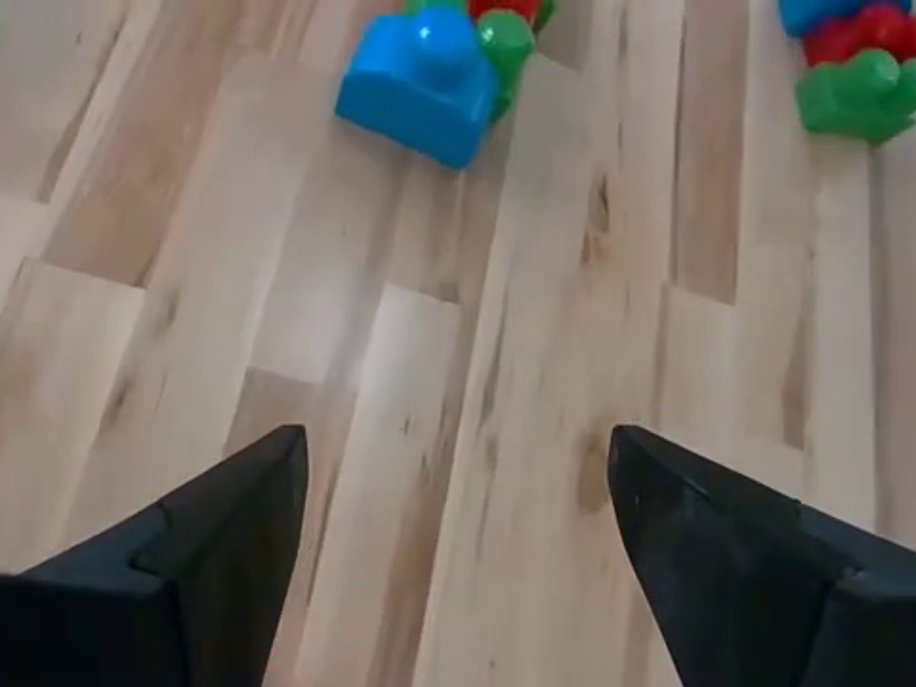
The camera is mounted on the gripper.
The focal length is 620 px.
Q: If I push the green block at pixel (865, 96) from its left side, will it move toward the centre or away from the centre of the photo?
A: away from the centre
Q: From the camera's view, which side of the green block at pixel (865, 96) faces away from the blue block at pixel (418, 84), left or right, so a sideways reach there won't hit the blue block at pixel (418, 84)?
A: right
